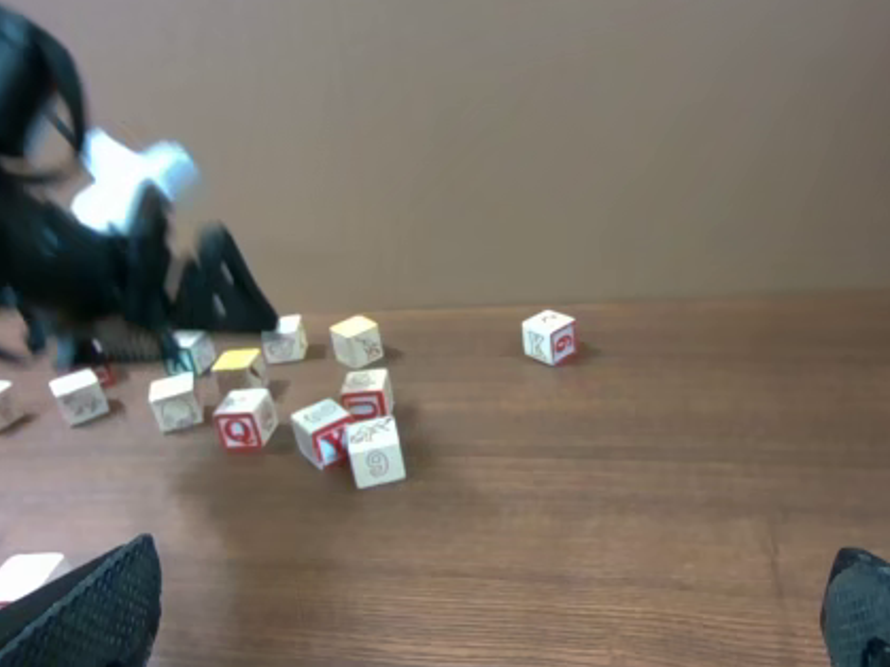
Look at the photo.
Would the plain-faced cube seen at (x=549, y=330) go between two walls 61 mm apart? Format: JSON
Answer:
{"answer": true}
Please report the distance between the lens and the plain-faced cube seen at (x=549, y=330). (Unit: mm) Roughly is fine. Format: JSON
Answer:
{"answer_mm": 522}
